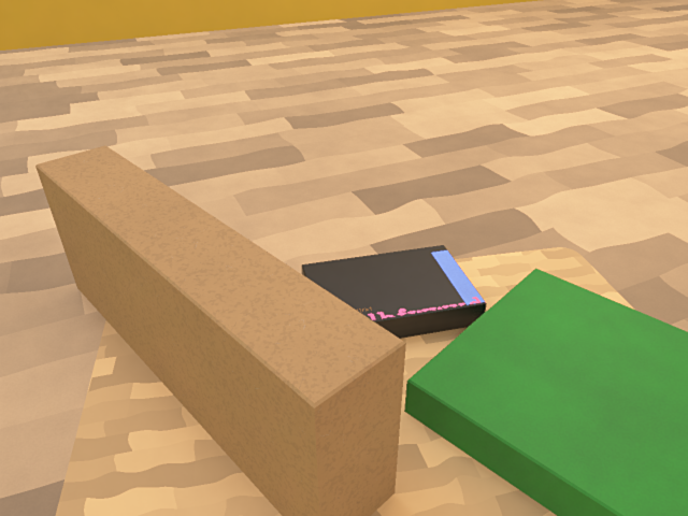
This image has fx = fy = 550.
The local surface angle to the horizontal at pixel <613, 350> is 0°.
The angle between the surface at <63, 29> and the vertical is 0°.
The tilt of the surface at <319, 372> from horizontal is 0°.
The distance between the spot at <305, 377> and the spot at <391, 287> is 5.8 in.
